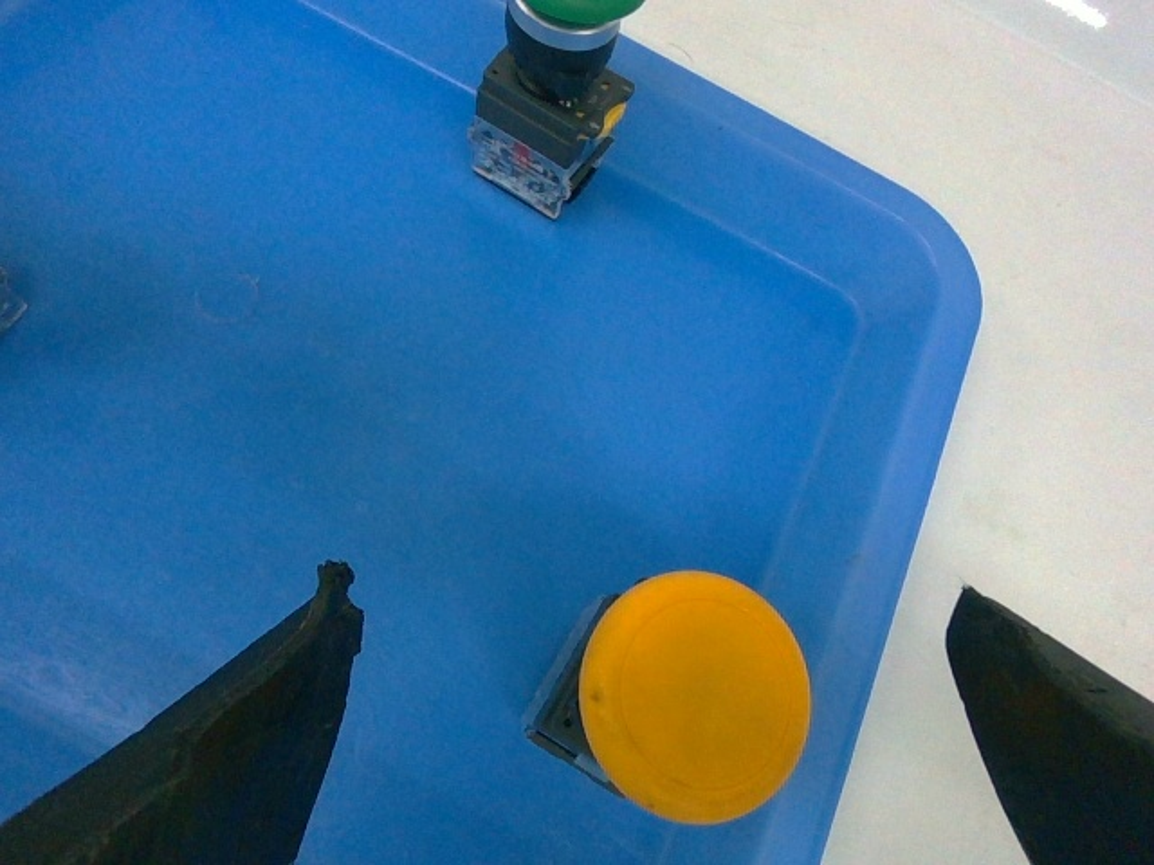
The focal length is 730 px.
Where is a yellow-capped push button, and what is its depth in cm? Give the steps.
Position in the image: (695, 696)
Opposite edges: (694, 572), (694, 824)
Size in pixels = 824 - 572 = 252 px
Real size ≈ 3.7 cm
Depth = focal length * real size / size in pixels = 730 * 3.7 / 252 = 10.7 cm
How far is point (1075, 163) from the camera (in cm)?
29.2
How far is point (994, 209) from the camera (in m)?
0.27
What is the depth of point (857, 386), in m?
0.22
